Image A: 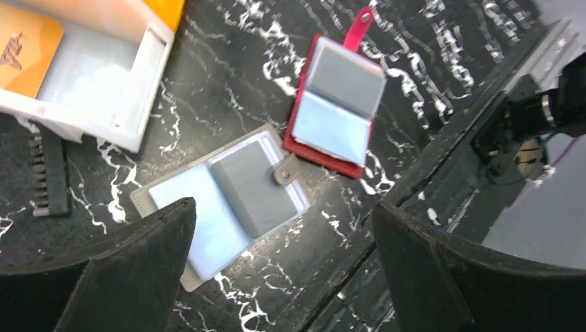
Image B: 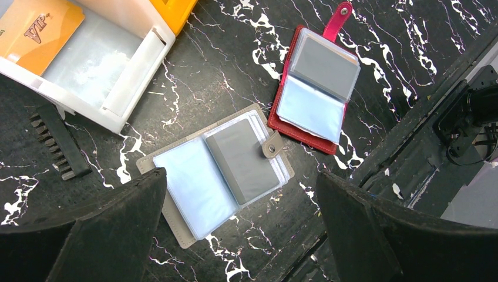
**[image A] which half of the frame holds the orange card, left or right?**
Left.

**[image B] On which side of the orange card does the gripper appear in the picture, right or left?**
Right.

